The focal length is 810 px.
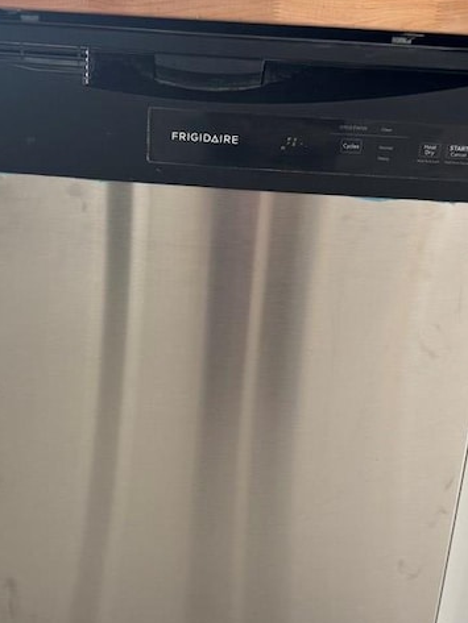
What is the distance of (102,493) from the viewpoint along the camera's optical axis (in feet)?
2.93

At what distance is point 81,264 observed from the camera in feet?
2.65

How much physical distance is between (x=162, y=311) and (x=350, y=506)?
0.30 meters

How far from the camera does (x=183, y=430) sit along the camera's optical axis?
0.86 meters

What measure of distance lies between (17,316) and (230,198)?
250 mm

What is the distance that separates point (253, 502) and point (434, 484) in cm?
20

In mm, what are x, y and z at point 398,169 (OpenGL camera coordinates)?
(157, 135, -783)

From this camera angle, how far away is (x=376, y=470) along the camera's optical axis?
873 mm

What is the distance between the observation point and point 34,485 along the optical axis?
89 cm

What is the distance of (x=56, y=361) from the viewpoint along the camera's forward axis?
0.84 metres

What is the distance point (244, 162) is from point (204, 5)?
0.47 feet

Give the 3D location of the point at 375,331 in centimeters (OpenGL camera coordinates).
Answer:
(14, -2, -83)

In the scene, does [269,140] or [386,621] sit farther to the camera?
[386,621]

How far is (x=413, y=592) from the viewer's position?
3.02 ft

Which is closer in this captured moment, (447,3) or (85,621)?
(447,3)

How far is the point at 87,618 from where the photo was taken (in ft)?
3.13

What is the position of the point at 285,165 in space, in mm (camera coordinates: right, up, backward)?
(49, 139, -781)

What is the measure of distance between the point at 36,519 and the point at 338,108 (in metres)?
0.55

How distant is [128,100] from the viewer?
0.77 metres

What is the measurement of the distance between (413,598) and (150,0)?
694mm
